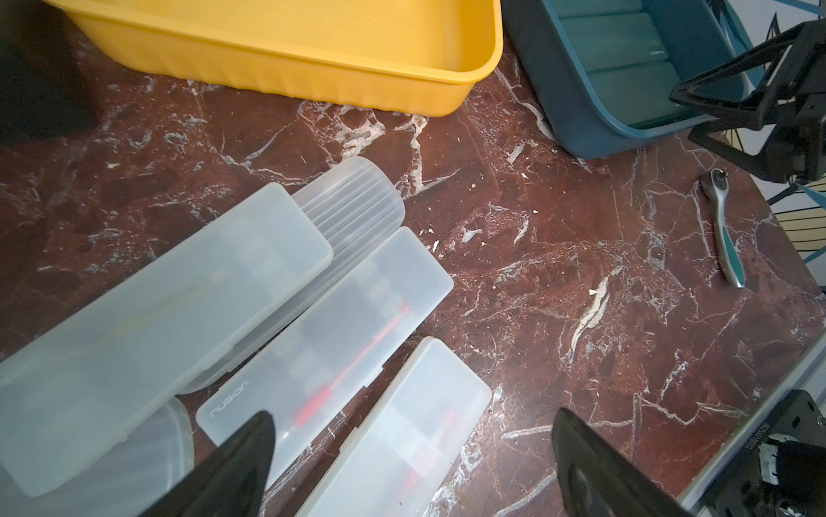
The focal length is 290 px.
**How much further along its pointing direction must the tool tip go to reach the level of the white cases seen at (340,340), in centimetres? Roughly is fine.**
11

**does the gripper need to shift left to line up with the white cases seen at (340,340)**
Yes.

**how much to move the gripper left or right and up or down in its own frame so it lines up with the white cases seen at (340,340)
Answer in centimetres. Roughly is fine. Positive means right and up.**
[-6, -7]

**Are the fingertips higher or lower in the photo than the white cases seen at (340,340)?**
Lower.

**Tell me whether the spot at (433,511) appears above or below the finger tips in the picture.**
Below.

